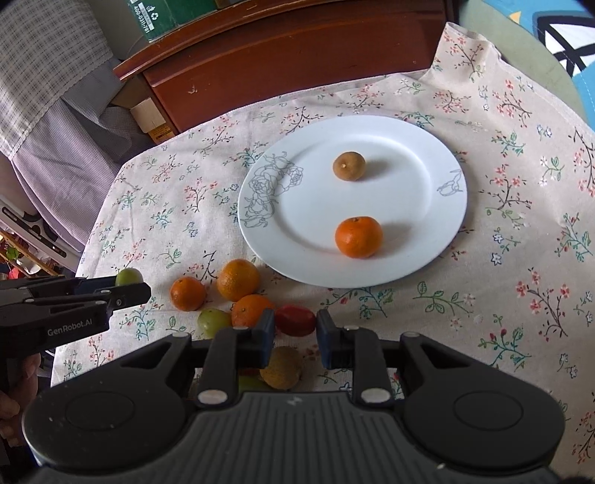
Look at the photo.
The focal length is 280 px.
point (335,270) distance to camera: 7.6 inches.
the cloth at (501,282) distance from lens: 6.3 inches.
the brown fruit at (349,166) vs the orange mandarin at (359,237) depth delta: 1.7 inches.
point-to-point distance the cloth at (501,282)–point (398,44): 12.6 inches.
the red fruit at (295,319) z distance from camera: 5.4 inches.
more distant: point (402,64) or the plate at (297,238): Point (402,64).
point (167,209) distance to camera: 12.3 inches.
